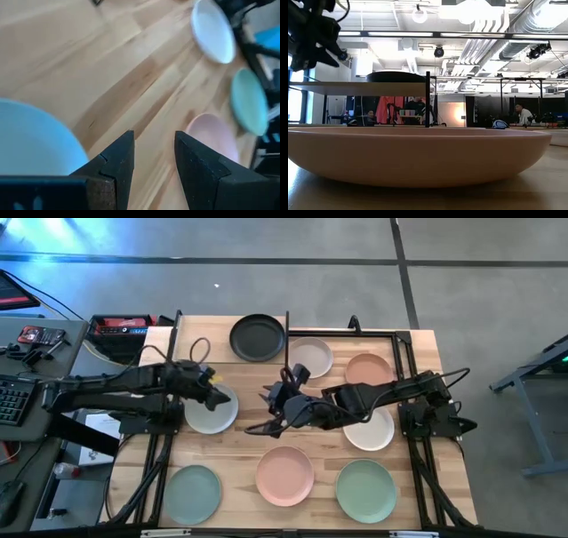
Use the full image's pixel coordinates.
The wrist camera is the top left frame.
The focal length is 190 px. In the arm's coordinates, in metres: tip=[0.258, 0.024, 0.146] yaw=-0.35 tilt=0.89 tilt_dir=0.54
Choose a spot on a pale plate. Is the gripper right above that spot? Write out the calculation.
Pale plate: pixel (7, 137)
Going straight down, the gripper lands at: (74, 152)
Offset right in the picture: about -0.066 m
Offset up in the picture: about 0.013 m
Picture right, in the arm's axes = (cos(yaw), sin(yaw)) = (cos(-0.35), sin(-0.35)) = (0.939, -0.343)
Picture up, in the arm's axes = (-sin(yaw), cos(yaw)) = (0.343, 0.939)
Move = offset right * picture right + offset up * picture up = -0.066 * (0.939, -0.343) + 0.013 * (0.343, 0.939) = (-0.058, 0.035) m
New position = tip + move = (0.258, 0.024) + (-0.058, 0.035) = (0.200, 0.059) m
Distance to move = sqrt((-0.058)^2 + 0.035^2) = 0.068 m
Lined up (within 0.02 m)? 0.068 >= 0.02, so no
